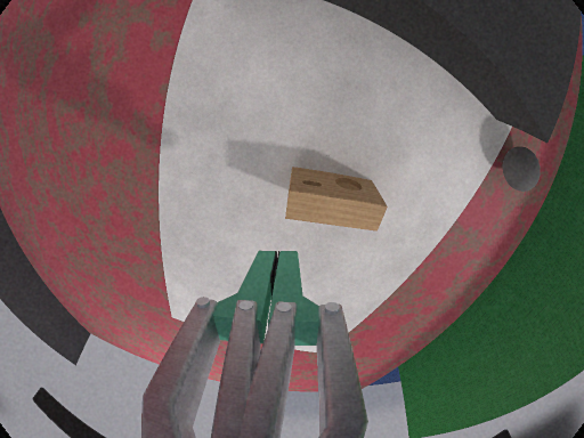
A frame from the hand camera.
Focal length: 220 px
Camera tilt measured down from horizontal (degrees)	55°
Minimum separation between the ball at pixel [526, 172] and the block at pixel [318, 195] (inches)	5.4 inches
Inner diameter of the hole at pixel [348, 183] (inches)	0.8 inches
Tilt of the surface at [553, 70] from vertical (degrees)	90°
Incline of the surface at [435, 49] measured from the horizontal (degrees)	90°
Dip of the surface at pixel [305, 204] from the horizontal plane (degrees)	0°
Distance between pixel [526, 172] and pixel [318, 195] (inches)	7.4 inches
